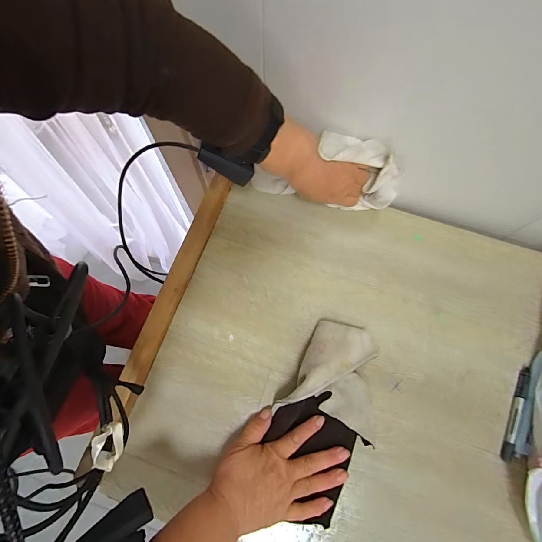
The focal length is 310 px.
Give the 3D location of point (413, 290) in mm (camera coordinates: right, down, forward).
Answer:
(203, 27, 449)

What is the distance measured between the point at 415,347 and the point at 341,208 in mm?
226

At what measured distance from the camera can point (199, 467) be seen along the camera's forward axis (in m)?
0.383

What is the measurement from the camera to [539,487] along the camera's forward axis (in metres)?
0.352

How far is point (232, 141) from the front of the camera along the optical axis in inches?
11.86

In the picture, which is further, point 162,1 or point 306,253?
point 306,253

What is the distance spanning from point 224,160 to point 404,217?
0.296 metres

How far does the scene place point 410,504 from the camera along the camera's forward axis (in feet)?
1.237

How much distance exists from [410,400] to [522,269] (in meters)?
0.254

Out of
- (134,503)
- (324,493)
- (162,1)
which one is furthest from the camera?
(324,493)

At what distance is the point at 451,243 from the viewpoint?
0.470 meters

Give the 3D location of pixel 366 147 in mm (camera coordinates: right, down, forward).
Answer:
(118, -154, 381)

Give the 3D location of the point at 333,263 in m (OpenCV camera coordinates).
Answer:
(0.093, -0.012, 0.462)

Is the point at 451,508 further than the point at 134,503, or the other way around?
the point at 451,508

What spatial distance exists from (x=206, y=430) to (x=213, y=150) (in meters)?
0.344

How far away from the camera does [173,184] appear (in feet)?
2.337

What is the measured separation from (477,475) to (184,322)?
41.4cm

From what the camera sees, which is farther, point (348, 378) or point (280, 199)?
point (280, 199)

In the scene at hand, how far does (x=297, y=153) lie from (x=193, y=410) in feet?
1.138

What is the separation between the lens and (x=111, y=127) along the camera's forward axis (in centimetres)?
72.0

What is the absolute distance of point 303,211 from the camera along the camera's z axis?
1.586 feet

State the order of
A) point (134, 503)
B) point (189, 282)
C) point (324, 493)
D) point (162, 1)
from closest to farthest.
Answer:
point (162, 1) → point (134, 503) → point (324, 493) → point (189, 282)

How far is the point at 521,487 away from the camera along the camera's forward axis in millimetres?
381
